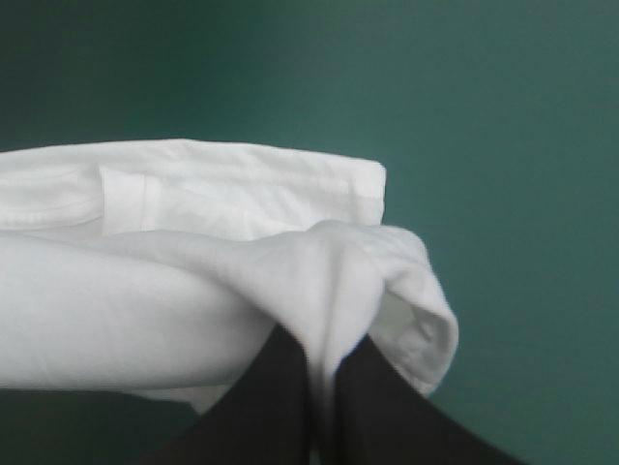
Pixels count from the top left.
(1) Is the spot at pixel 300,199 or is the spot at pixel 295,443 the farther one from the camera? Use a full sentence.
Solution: Of the spot at pixel 300,199 and the spot at pixel 295,443, the one sitting further away is the spot at pixel 300,199.
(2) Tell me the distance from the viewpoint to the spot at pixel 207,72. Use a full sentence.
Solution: The spot at pixel 207,72 has a depth from the camera of 27.4 centimetres.
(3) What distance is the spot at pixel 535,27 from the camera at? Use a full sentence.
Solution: From the lens, the spot at pixel 535,27 is about 26.6 centimetres away.
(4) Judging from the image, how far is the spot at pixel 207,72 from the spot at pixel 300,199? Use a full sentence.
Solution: The direct distance between the spot at pixel 207,72 and the spot at pixel 300,199 works out to 9.7 centimetres.
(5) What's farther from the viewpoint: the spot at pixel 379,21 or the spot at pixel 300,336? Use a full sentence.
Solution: Comparing the spot at pixel 379,21 with the spot at pixel 300,336, the object at greater depth is the spot at pixel 379,21.
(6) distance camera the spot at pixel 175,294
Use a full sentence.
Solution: Along the camera's viewing axis, the spot at pixel 175,294 is 14.6 centimetres out.
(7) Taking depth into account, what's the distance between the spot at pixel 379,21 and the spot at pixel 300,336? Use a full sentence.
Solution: Measured in 3D, the distance from the spot at pixel 379,21 to the spot at pixel 300,336 is 22.4 centimetres.
